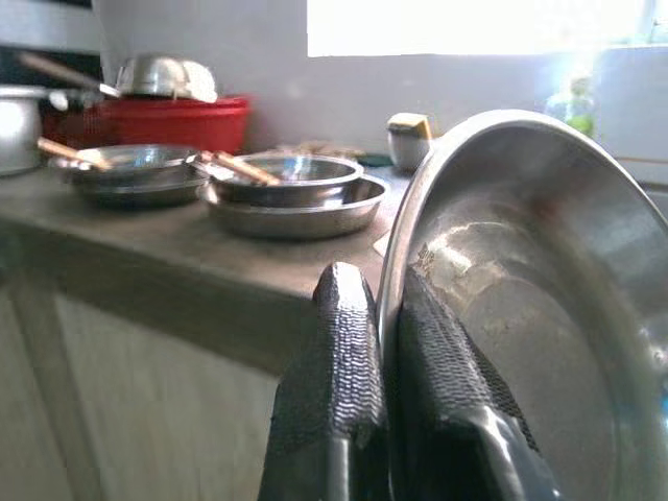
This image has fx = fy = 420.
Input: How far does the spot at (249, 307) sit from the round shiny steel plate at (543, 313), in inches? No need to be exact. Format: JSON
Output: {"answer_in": 8}
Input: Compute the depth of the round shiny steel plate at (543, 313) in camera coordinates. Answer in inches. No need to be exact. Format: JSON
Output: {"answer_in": 6}
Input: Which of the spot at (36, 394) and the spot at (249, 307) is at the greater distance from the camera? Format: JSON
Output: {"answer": "spot at (36, 394)"}
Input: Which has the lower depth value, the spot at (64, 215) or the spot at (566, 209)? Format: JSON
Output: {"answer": "spot at (566, 209)"}
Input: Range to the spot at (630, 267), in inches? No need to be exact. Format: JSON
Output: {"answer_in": 7}
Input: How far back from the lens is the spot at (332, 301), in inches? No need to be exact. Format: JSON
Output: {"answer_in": 3}
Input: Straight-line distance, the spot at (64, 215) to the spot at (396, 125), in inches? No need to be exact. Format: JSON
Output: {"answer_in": 18}
